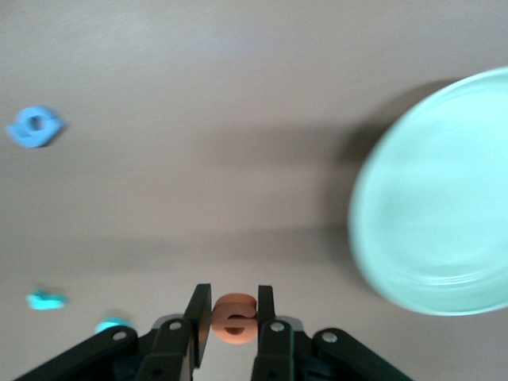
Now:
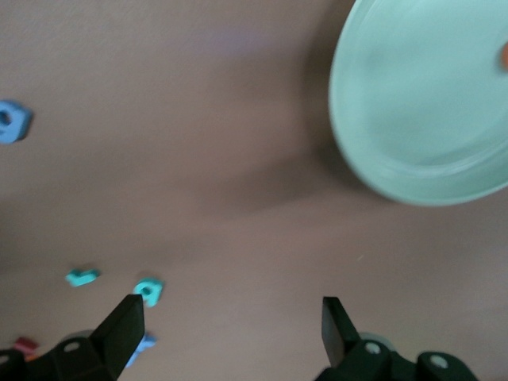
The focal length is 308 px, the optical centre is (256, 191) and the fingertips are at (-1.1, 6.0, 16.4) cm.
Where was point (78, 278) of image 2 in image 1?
[41, 301]
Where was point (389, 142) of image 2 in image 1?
[400, 244]
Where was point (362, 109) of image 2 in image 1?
[382, 207]
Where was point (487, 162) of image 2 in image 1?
[481, 282]
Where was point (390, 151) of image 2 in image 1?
[398, 252]
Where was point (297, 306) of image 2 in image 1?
out of view
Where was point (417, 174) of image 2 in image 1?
[417, 279]
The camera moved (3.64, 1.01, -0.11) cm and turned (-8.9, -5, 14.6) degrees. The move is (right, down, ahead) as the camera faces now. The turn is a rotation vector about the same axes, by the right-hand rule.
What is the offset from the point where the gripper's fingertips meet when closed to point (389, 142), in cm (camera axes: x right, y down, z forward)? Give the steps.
In image 1: (400, 244)
Lens distortion: small
With the camera's turn undone = (400, 244) rotated by (8.9, 5, -14.6) degrees = (436, 155)
Parallax in x = 436 - 389 = 47 px
Pixels from centre = 436 - 256 = 180 px
Depth = (focal length · move right - pixels from centre · move ahead) / parallax = (308 · 3.64 - 180 · (-0.11)) / 47 = (1121.12 - (-19.8)) / 47 = 1140.92 / 47 = 24.3 cm
Right of the camera = (x - centre x) · depth / focal length = (389 - 256) · 24.3 / 308 = 10.5 cm
Down from the camera = (y - centre y) · depth / focal length = (142 - 191) · 24.3 / 308 = -3.9 cm
Offset = (right, down, depth) - fingertips = (10.5, -3.9, 24.3) - (-1.1, 6.0, 16.4) = (11.6, -9.9, 7.9) cm
Would closing now pinch that exact spot? no
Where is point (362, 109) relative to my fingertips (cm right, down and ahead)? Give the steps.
In image 1: (382, 207)
Lens distortion: small
With the camera's turn undone = (382, 207) rotated by (8.9, 5, -14.6) degrees = (410, 121)
Parallax in x = 410 - 362 = 48 px
Pixels from centre = 410 - 256 = 154 px
Depth = (focal length · move right - pixels from centre · move ahead) / parallax = (308 · 3.64 - 154 · (-0.11)) / 48 = (1121.12 - (-16.94)) / 48 = 1138.06 / 48 = 23.7 cm
Right of the camera = (x - centre x) · depth / focal length = (362 - 256) · 23.7 / 308 = 8.2 cm
Down from the camera = (y - centre y) · depth / focal length = (109 - 191) · 23.7 / 308 = -6.3 cm
Offset = (right, down, depth) - fingertips = (8.2, -6.3, 23.7) - (-1.1, 6.0, 16.4) = (9.3, -12.3, 7.3) cm
Would closing now pinch that exact spot? no
